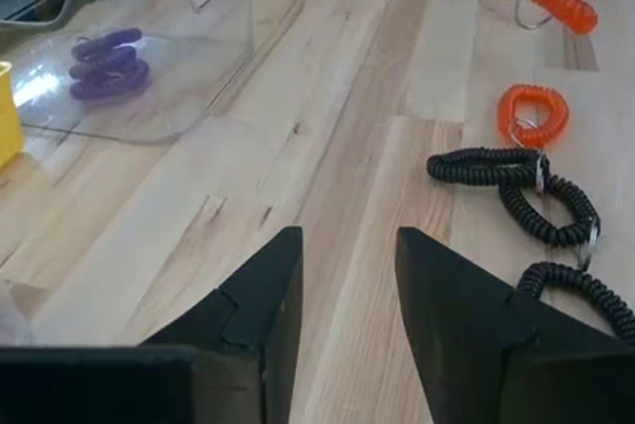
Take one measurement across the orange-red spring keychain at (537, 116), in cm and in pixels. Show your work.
Real size ≈ 4.1 cm
Edges: (497, 111), (566, 121)
Size in pixels = √((566 - 497)² + (121 - 111)²) = 70 px
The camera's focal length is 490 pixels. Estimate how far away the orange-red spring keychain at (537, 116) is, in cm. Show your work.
Depth = focal length × real size / size in pixels = 490 × 4.1 / 70 = 28.7 cm
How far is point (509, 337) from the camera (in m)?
0.06
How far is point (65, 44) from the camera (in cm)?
29.7
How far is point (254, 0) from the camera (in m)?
0.50
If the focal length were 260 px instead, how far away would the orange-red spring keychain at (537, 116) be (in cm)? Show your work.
Depth = focal length × real size / size in pixels = 260 × 4.1 / 70 = 15.2 cm
